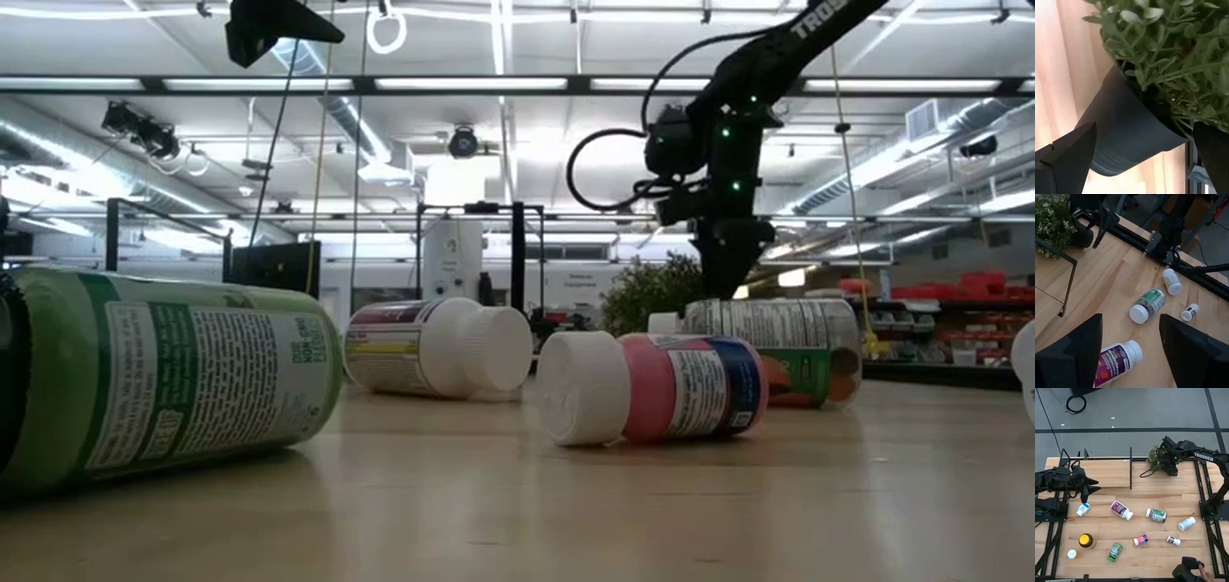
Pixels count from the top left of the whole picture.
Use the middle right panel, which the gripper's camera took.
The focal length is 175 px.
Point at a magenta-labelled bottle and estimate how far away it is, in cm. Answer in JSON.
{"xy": [1116, 361], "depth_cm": 33.6}
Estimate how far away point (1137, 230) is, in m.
0.82
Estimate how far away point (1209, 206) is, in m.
2.04
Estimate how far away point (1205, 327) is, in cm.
58.1
